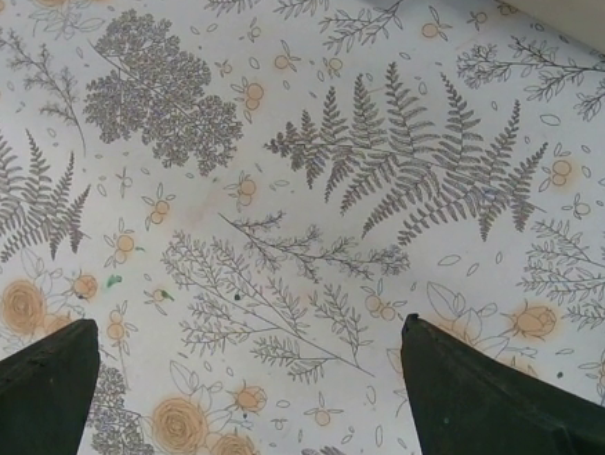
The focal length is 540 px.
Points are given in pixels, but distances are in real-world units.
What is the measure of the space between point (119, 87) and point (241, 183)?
0.366ft

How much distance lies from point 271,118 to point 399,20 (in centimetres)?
9.3

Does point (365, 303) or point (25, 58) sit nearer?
point (365, 303)

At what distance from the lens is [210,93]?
1.156 ft

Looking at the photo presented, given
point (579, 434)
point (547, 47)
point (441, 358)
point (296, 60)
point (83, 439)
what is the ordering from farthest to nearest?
point (83, 439), point (296, 60), point (547, 47), point (441, 358), point (579, 434)

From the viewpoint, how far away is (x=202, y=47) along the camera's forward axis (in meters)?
0.355

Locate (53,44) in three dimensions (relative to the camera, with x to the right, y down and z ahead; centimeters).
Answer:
(-17.9, -13.1, 38.1)

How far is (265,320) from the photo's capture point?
0.338m

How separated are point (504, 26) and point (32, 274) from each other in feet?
1.132

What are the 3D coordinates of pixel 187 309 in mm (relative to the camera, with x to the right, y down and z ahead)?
(-76, 54, 350)

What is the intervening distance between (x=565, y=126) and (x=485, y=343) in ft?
0.410

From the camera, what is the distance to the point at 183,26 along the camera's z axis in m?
0.359

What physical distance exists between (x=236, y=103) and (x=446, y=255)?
0.159m

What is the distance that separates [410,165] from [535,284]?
3.72 inches

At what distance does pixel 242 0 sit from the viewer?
13.79 inches

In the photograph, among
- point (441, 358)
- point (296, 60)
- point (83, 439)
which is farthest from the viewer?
point (83, 439)

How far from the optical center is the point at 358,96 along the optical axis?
0.331m

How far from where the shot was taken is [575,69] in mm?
307

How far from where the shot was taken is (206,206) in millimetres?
350

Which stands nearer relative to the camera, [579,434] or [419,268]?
[579,434]

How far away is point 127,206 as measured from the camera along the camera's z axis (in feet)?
1.189

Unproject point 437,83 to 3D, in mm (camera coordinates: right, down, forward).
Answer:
(76, -81, 322)

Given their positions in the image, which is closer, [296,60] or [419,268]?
[419,268]
